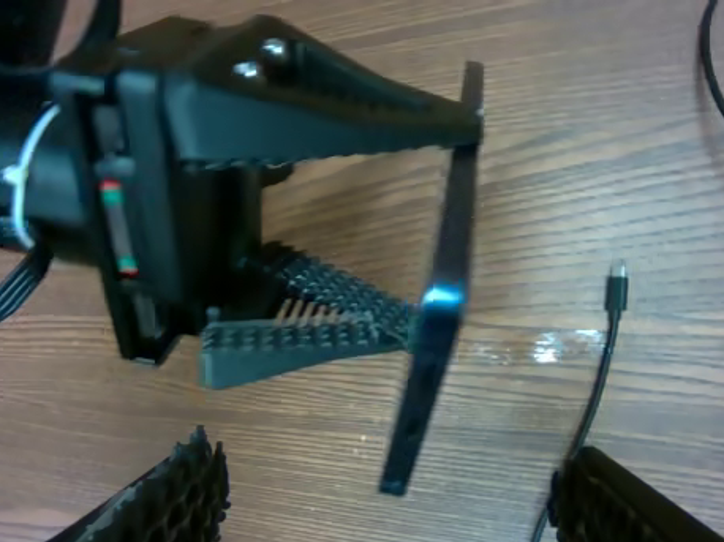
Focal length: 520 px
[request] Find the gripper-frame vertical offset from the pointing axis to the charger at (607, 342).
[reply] The gripper should go 3.5 inches down.
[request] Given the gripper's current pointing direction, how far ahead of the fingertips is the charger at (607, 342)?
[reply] Something like 7.6 inches.
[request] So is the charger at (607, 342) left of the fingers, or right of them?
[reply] Right for the charger at (607, 342).
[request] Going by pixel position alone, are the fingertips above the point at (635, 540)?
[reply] Yes.
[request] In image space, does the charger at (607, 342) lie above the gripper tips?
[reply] Yes.
